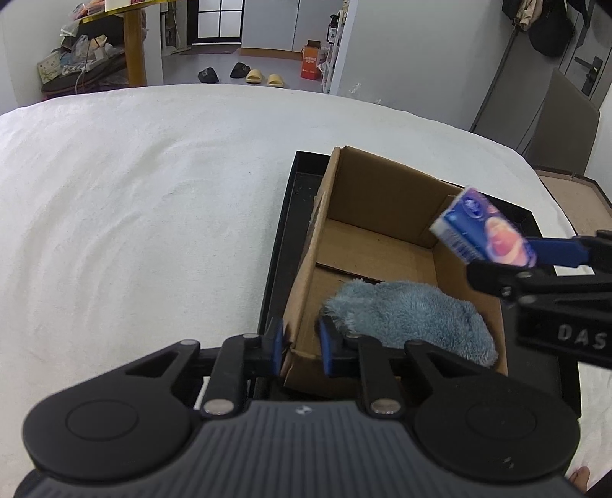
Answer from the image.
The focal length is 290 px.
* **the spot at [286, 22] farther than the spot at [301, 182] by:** 151 centimetres
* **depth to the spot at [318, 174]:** 38 centimetres
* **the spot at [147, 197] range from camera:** 34 centimetres
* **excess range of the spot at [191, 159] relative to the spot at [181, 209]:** 7 centimetres
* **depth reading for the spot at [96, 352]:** 21 centimetres
